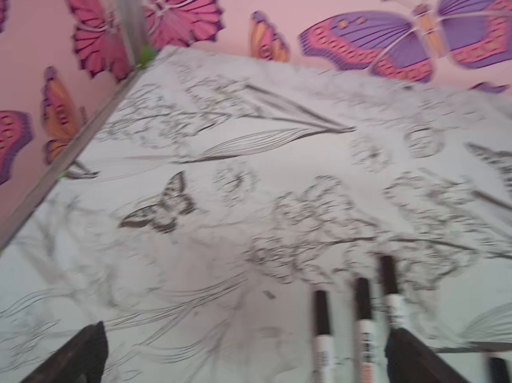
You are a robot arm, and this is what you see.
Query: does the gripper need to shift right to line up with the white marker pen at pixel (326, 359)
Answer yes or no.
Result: yes
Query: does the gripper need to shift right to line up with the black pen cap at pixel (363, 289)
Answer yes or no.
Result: yes
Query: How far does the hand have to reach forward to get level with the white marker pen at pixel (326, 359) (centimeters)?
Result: 8.0 centimeters
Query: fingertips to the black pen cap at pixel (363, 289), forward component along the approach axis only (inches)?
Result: 4.9 inches
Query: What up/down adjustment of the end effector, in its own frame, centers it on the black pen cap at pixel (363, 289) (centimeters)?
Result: down: 10.9 centimeters
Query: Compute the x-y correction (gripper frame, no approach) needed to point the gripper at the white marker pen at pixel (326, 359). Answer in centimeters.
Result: right: 6.4 centimeters, down: 13.0 centimeters
